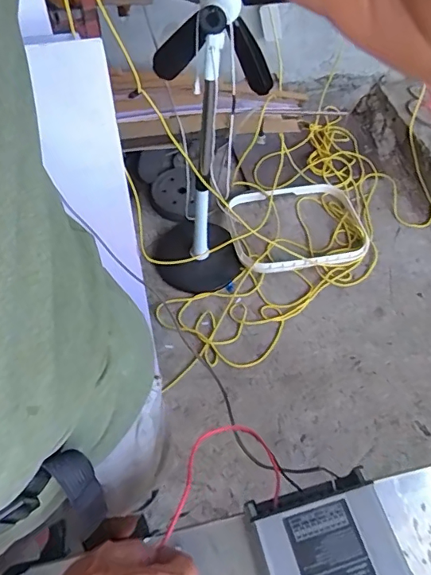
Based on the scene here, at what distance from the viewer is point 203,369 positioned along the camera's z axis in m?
1.320

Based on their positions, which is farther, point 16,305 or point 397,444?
point 397,444

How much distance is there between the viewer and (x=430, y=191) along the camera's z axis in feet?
5.411

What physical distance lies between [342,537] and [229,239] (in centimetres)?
121.5

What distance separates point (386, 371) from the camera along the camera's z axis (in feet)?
4.419

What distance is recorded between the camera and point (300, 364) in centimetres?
137.5

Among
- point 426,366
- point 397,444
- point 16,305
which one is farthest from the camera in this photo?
point 426,366

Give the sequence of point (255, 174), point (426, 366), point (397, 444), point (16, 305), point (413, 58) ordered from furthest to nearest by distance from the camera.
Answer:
point (255, 174) > point (426, 366) > point (397, 444) > point (16, 305) > point (413, 58)

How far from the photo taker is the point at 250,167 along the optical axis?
68.22 inches

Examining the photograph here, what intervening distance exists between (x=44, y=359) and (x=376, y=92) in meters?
1.874

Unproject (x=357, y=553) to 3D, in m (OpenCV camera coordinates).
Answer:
(0.113, 0.211, 0.398)

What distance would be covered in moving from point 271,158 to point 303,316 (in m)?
0.610

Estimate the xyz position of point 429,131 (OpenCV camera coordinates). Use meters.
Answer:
(0.755, -0.551, 1.643)

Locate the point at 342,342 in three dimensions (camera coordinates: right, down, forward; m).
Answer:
(0.371, 0.158, 1.408)

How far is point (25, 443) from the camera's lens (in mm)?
272

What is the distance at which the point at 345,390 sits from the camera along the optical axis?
4.339ft

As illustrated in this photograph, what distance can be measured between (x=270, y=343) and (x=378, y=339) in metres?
0.320

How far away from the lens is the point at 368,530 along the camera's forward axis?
0.407 metres

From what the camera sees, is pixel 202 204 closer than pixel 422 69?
No

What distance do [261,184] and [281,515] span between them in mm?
1409

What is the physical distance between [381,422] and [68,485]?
110.1cm

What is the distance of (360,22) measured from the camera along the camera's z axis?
17.4 centimetres

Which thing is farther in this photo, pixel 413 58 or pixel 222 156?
pixel 222 156
